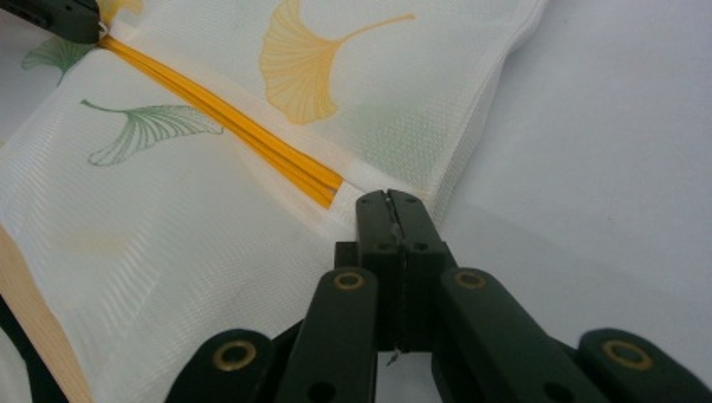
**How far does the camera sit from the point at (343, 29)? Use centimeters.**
13

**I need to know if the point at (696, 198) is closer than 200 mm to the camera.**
yes

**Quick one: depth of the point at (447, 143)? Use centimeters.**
10

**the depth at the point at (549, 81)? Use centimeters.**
11

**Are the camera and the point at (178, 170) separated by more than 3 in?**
yes

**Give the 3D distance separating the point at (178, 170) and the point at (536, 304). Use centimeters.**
12

